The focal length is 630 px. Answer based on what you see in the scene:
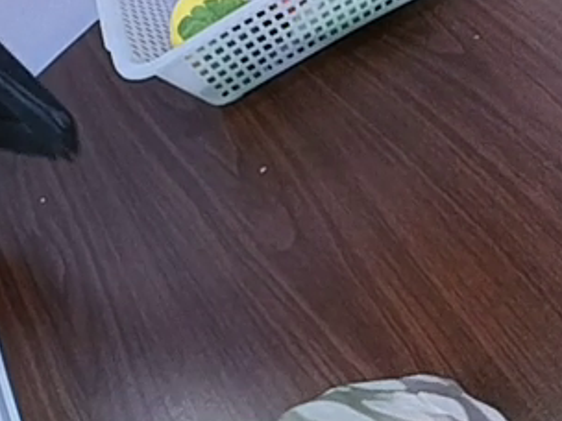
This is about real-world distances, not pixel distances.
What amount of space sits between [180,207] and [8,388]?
0.222 metres

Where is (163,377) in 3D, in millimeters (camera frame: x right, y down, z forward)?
(-85, 121, 438)

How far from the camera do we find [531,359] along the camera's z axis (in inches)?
13.43

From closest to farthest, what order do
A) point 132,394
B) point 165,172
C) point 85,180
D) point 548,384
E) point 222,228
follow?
point 548,384, point 132,394, point 222,228, point 165,172, point 85,180

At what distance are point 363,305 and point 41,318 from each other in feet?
0.956

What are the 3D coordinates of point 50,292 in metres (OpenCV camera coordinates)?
(-0.205, 0.071, 0.530)

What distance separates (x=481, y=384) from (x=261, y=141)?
0.262m

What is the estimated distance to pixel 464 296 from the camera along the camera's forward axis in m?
0.377

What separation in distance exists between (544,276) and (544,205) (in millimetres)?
49

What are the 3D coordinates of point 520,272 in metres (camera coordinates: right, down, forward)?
(0.149, 0.036, 0.369)

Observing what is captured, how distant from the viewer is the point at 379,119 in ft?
1.542

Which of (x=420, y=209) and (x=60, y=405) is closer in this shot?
(x=420, y=209)

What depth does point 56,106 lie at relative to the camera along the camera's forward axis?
150mm

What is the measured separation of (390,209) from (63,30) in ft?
1.776

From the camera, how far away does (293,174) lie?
1.568ft

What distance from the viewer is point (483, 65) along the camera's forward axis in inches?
17.89

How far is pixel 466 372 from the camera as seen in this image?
354mm

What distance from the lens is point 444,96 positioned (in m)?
0.455

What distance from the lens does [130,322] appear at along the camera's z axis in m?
0.476

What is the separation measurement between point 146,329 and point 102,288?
0.217 feet

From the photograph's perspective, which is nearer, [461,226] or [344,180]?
[461,226]

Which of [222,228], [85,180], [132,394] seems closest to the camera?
[132,394]

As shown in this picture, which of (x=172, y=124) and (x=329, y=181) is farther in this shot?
(x=172, y=124)
